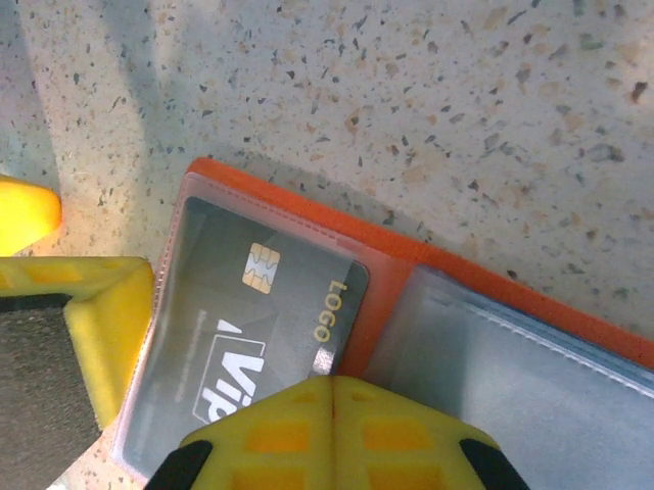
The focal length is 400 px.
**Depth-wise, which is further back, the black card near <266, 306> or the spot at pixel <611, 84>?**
The black card near <266, 306>

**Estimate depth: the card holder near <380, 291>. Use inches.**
3.5 inches

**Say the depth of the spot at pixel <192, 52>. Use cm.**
12.1 centimeters

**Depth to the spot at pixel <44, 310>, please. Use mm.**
73 millimeters

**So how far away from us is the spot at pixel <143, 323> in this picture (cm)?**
10.5 centimeters

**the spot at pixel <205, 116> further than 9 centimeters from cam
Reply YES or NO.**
YES

